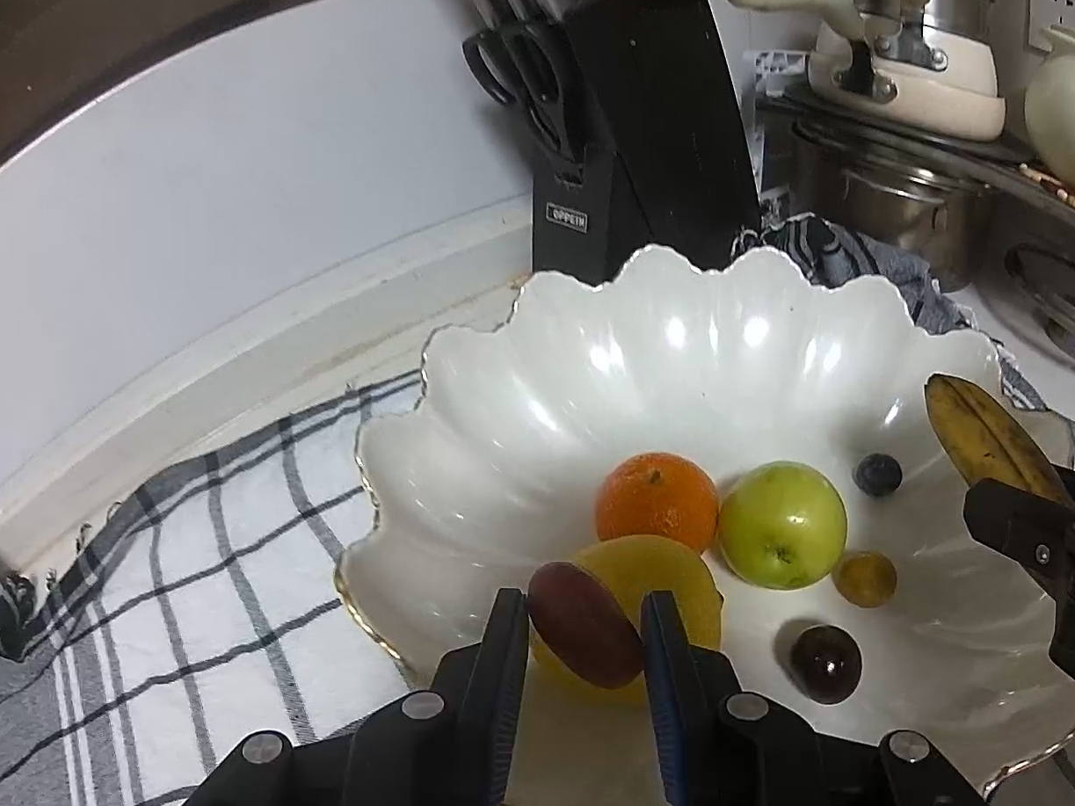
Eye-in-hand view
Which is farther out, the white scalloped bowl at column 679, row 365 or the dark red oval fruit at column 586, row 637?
The white scalloped bowl.
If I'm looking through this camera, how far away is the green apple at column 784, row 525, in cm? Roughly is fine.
18 cm.
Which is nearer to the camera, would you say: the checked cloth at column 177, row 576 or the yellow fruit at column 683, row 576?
The yellow fruit.
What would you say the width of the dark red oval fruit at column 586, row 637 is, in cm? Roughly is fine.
2 cm.
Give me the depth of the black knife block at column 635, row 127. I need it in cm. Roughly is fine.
26 cm.
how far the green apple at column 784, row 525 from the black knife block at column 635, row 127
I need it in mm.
230 mm.
